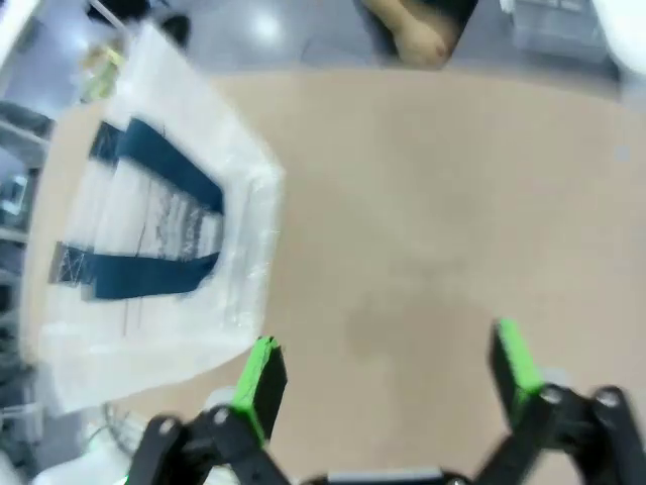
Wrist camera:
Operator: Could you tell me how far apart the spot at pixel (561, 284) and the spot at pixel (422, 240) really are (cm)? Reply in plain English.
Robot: Around 18.1cm.
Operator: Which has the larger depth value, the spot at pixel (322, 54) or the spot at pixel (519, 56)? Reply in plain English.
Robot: That's the spot at pixel (322, 54).
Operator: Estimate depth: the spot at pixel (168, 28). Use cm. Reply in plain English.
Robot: Around 188.4cm.
